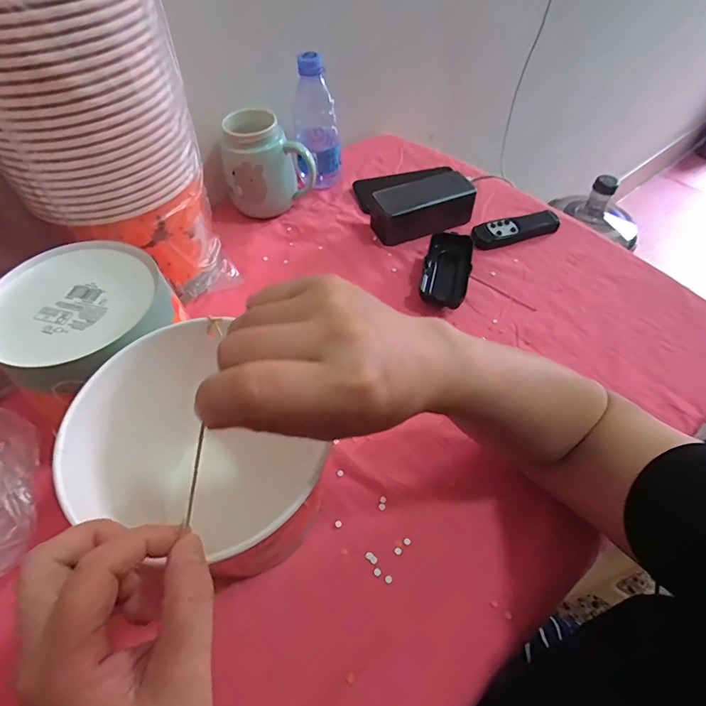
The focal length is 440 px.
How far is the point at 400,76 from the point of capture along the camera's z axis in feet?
2.91

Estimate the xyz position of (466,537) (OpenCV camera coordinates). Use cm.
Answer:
(9.0, 14.7, 35.2)

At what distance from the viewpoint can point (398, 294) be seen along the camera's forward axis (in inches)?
20.62

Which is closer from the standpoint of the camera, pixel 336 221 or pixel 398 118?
pixel 336 221

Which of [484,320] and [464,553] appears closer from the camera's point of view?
[464,553]

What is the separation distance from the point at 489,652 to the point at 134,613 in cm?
24.0

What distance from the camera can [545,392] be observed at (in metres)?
0.30

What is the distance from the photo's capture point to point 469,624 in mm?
321

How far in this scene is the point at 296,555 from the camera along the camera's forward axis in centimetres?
34.3

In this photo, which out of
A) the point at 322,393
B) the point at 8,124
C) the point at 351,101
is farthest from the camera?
the point at 351,101

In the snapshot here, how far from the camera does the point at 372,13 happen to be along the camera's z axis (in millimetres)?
864

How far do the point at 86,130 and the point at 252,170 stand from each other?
0.23 m

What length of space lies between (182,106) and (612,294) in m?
0.51

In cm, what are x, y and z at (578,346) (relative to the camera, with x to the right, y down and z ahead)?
(24.2, -0.7, 47.3)

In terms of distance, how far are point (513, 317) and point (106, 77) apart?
1.413ft

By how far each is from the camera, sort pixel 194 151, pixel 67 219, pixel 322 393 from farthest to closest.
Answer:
pixel 194 151 → pixel 67 219 → pixel 322 393

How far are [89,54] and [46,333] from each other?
0.653ft

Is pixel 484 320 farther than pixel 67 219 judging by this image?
Yes

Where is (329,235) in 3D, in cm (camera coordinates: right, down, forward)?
(-3.1, -15.5, 58.0)

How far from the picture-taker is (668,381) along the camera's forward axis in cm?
44.9

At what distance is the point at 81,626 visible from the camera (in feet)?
0.55

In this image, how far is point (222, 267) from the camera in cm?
53.6

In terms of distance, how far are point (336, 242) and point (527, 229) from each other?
25.0cm
